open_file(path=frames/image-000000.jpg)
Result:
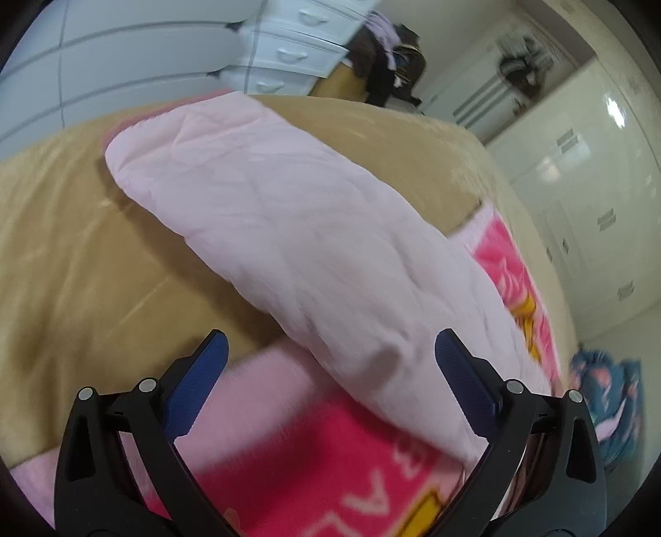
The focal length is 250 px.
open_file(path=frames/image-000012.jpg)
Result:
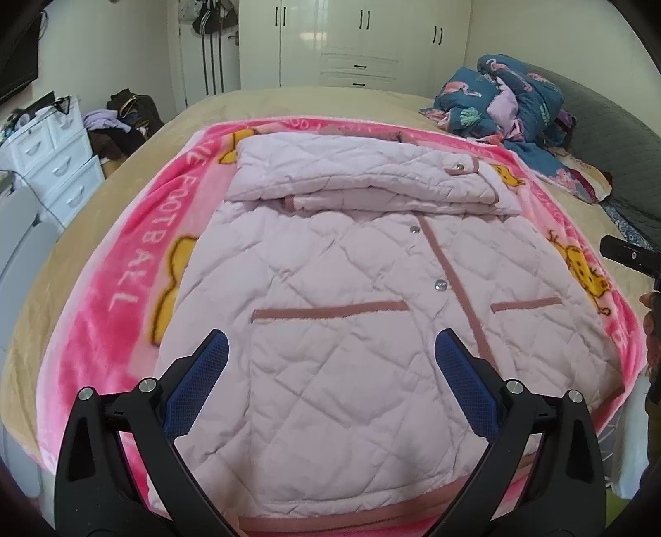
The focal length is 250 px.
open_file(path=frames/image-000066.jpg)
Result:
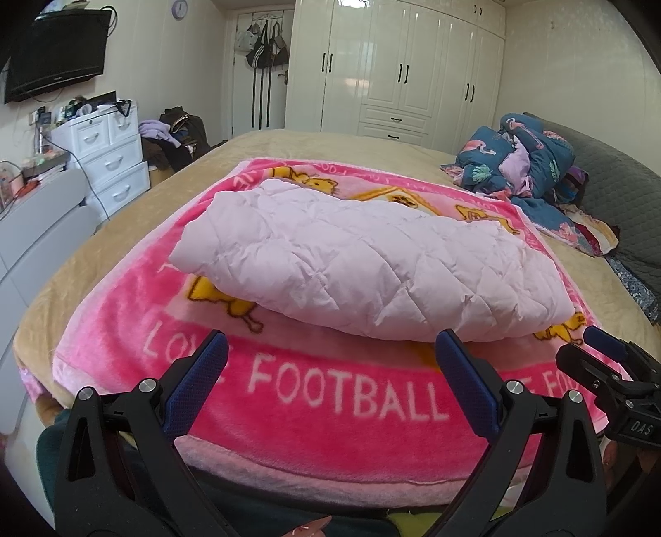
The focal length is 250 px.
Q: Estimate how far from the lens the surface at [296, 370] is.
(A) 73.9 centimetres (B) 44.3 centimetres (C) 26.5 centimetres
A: C
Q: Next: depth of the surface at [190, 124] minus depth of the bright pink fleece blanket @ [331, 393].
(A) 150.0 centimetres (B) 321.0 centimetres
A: A
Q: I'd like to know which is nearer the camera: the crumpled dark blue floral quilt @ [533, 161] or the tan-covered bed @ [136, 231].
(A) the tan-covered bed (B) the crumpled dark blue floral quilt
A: A
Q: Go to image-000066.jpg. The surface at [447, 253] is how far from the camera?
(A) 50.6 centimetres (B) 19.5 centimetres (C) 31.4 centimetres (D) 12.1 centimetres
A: C
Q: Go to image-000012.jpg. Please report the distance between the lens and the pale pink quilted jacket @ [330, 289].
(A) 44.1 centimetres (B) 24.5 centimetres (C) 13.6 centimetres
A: B
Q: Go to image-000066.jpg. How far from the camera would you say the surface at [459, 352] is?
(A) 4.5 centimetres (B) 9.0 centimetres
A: B
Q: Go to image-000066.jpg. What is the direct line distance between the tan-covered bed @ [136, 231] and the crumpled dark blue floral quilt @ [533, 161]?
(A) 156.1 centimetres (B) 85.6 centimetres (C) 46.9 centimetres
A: A
